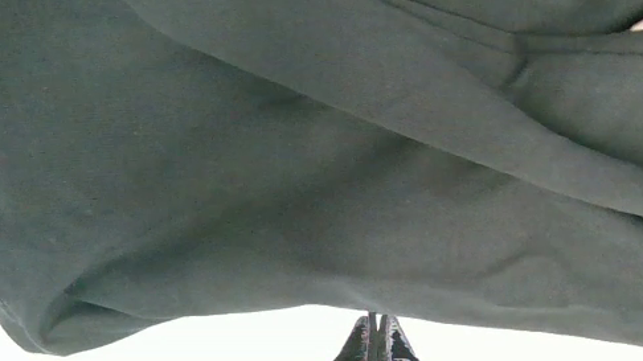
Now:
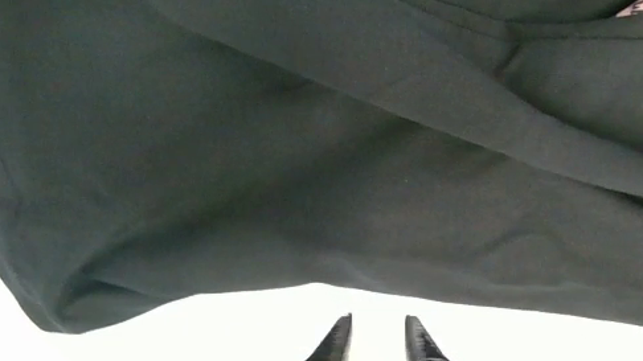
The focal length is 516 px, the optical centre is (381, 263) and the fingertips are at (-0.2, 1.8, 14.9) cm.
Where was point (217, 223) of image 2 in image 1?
[208, 244]
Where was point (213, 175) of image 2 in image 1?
[204, 194]
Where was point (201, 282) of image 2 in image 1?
[191, 304]
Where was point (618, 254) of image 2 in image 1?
[628, 277]
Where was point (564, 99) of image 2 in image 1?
[574, 118]
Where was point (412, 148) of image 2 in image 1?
[414, 168]
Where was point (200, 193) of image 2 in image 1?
[190, 213]
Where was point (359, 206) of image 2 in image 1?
[357, 227]
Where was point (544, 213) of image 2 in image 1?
[552, 235]
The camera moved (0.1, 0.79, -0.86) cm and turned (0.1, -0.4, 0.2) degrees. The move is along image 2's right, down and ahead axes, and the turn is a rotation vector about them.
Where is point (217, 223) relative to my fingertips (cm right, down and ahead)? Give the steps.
In image 1: (208, 244)
Lens distortion: small
With the camera's turn undone = (208, 244) rotated by (-0.1, 0.4, -0.2) degrees = (212, 246)
Parallax in y = 246 - 223 = 23 px
Pixels from centre = 246 - 263 = -17 px
Depth = (focal length * move down - pixels from centre * move ahead) / parallax = (516 * 0.79 - (-17) * (-0.86)) / 23 = (407.64 - 14.62) / 23 = 393.02 / 23 = 17.1 cm
Right of the camera = (x - centre x) * depth / focal length = (217 - 381) * 17.1 / 516 = -5.4 cm
Down from the camera = (y - centre y) * depth / focal length = (223 - 263) * 17.1 / 516 = -1.3 cm
From the fingertips = (right, down, depth) - fingertips = (-5.4, -1.3, 17.1) - (-0.2, 1.8, 14.9) = (-5.2, -3.1, 2.2) cm
Between the fingers? no
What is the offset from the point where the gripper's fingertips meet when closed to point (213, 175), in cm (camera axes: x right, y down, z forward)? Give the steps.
In image 1: (204, 194)
Lens distortion: small
With the camera's turn undone = (204, 194) rotated by (-0.1, 0.4, -0.2) degrees = (208, 196)
Parallax in y = 196 - 175 = 21 px
Pixels from centre = 196 - 263 = -67 px
Depth = (focal length * move down - pixels from centre * move ahead) / parallax = (516 * 0.79 - (-67) * (-0.86)) / 21 = (407.64 - 57.62) / 21 = 350.02 / 21 = 16.7 cm
Right of the camera = (x - centre x) * depth / focal length = (213 - 381) * 16.7 / 516 = -5.4 cm
Down from the camera = (y - centre y) * depth / focal length = (175 - 263) * 16.7 / 516 = -2.8 cm
From the fingertips = (right, down, depth) - fingertips = (-5.4, -2.8, 16.7) - (-0.2, 1.8, 14.9) = (-5.2, -4.6, 1.8) cm
Between the fingers? no
